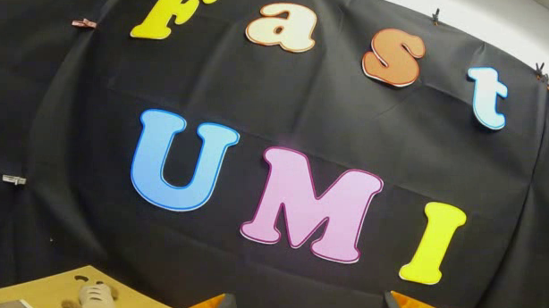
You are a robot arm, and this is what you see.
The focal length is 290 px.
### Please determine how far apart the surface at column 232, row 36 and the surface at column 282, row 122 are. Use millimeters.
421

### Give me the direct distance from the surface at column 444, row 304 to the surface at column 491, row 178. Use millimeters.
516

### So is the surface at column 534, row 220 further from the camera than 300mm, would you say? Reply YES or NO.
YES

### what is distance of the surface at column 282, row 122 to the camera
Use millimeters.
882

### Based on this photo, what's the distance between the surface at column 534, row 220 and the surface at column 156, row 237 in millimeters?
1314

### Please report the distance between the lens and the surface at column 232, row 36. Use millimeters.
961

